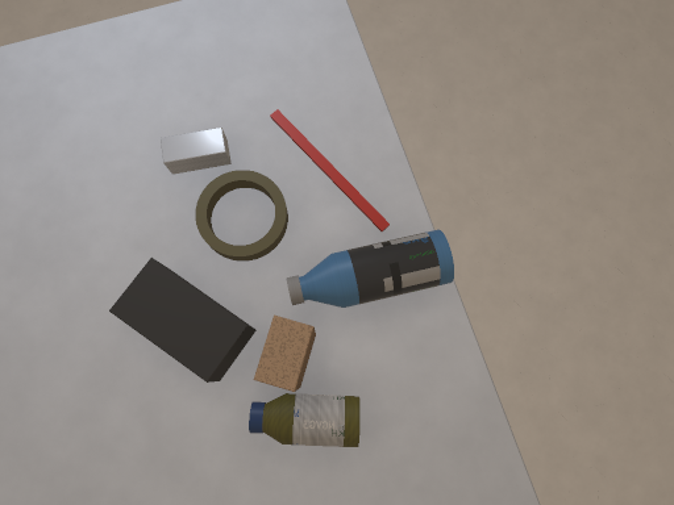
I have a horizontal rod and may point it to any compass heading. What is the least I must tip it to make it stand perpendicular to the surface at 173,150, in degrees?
90°
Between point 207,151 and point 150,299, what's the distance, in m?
0.176 metres
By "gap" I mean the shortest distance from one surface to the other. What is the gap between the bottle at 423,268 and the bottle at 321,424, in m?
0.089 metres
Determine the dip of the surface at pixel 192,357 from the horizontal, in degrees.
0°
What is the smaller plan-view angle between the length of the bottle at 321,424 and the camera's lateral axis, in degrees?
2°
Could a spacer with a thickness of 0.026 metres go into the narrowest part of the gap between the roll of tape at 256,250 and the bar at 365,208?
yep
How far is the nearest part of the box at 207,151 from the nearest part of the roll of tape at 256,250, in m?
0.019 metres
